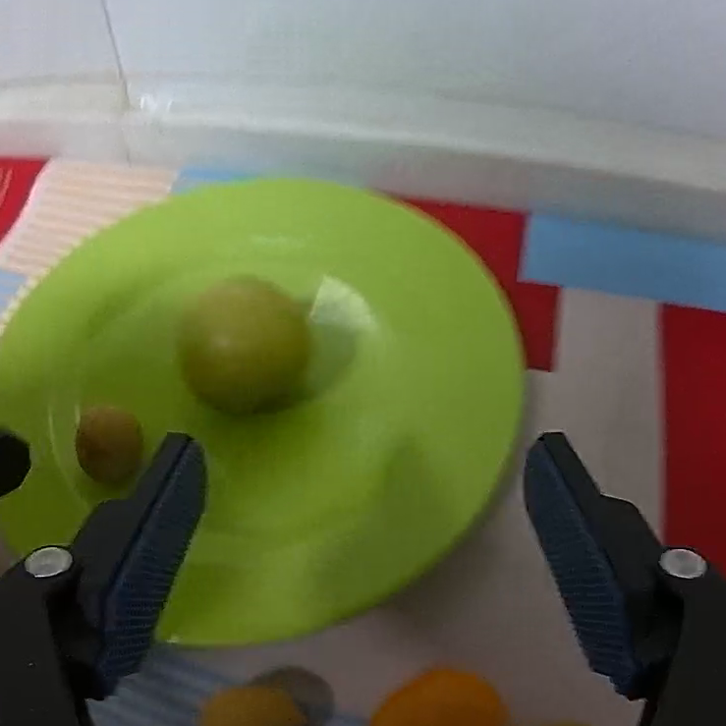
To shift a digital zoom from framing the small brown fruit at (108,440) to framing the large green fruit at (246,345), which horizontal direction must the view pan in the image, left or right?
Right.
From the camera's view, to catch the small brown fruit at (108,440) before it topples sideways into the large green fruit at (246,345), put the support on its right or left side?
Right.
